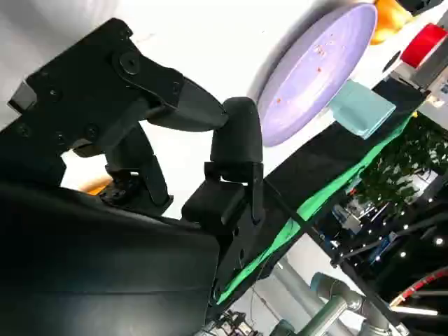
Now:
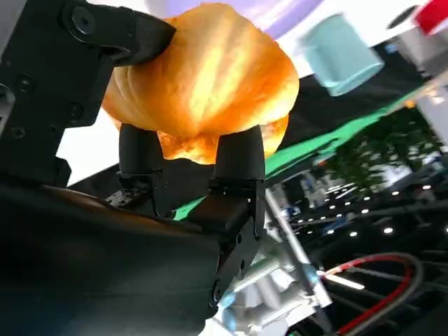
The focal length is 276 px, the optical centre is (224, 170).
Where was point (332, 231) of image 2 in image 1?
[378, 257]
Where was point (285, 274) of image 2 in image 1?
[355, 313]
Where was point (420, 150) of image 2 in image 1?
[438, 151]
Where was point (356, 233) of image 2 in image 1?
[405, 253]
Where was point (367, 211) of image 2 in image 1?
[407, 226]
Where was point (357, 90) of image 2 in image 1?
hidden
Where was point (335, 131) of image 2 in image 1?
[362, 161]
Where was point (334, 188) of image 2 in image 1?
[365, 211]
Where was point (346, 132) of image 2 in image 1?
[370, 158]
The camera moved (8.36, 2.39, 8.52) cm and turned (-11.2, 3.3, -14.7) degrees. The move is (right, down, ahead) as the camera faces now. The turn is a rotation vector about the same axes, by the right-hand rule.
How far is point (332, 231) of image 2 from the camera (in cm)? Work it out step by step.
Match in image 1: (378, 257)
Lens distortion: small
With the camera's turn undone = (378, 257) rotated by (11.2, -3.3, 14.7) degrees = (333, 230)
Disparity in x = 333 - 332 = 1 px, too small to triangulate
Depth by eye ≈ 521.0 cm
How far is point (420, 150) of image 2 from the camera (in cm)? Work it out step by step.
Match in image 1: (438, 151)
Lens distortion: small
With the camera's turn undone = (438, 151) rotated by (11.2, -3.3, 14.7) degrees = (421, 150)
Disparity in x = 421 - 420 = 1 px, too small to triangulate
Depth by eye ≈ 362.3 cm
